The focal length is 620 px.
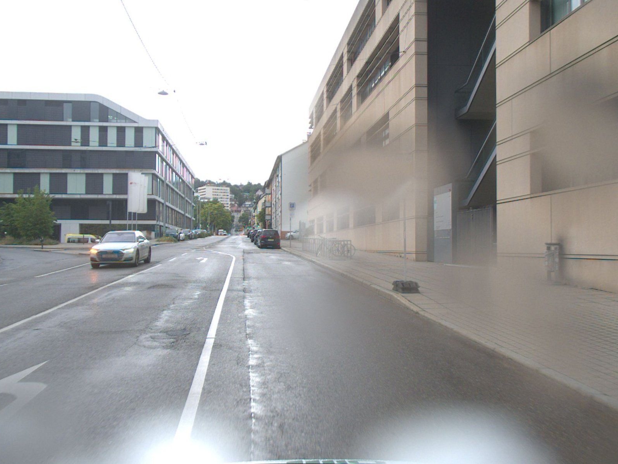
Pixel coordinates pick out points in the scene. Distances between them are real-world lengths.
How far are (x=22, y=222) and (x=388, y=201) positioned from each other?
47.4 metres

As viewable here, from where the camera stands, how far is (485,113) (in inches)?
1198

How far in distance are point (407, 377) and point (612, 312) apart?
625cm

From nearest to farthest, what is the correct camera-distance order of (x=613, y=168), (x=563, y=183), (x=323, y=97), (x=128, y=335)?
(x=128, y=335) < (x=613, y=168) < (x=563, y=183) < (x=323, y=97)

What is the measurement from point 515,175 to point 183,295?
1066 cm

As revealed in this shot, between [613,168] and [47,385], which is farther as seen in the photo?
[613,168]

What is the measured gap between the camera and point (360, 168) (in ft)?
144

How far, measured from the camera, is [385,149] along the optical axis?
36246 mm

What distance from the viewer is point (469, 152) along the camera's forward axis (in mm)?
32188

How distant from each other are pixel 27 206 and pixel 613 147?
64.1 meters

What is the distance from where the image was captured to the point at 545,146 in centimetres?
1705

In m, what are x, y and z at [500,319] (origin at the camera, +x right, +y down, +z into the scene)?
(3.26, 1.42, 10.67)

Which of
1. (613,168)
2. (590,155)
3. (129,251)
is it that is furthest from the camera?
(129,251)

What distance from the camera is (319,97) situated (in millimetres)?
67800

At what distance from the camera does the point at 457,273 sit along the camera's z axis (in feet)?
63.2

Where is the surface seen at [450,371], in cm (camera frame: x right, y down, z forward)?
(160, 150, 706)

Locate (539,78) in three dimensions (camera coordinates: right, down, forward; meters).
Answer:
(6.44, -4.07, 17.44)

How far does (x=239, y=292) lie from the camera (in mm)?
15118

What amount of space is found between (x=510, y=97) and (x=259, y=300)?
35.5 feet

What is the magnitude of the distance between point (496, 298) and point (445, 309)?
5.76 ft

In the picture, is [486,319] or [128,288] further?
[128,288]

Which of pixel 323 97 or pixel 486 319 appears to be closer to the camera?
pixel 486 319

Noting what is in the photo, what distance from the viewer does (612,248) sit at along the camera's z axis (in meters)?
14.1
